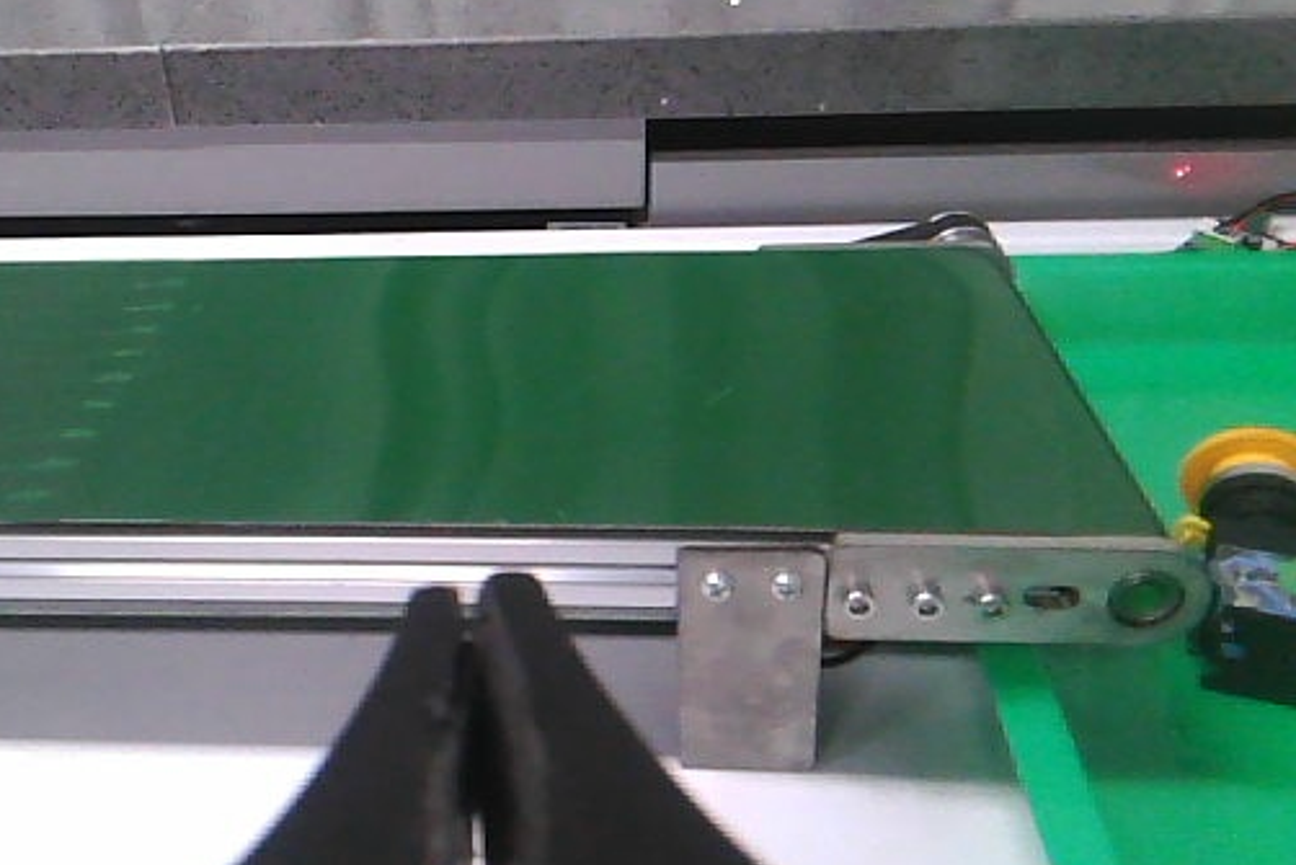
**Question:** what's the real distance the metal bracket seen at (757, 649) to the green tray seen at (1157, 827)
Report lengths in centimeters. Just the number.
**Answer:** 9.7

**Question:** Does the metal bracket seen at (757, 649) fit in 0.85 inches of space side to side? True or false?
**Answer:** False.

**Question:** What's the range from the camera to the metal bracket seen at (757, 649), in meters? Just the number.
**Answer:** 0.299

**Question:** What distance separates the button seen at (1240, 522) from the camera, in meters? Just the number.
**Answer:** 0.337

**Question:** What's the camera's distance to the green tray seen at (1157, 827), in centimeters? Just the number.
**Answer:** 29.0

